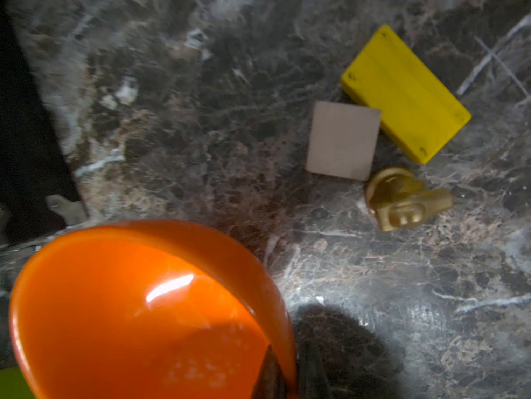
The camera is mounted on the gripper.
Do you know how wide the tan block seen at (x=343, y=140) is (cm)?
Maybe 3.0 cm.
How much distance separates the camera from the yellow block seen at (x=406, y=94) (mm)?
About 114 mm.
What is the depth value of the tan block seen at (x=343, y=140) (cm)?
10.8 cm, roughly.
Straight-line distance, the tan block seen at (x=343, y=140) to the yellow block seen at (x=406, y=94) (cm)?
My estimate is 3.9 cm.
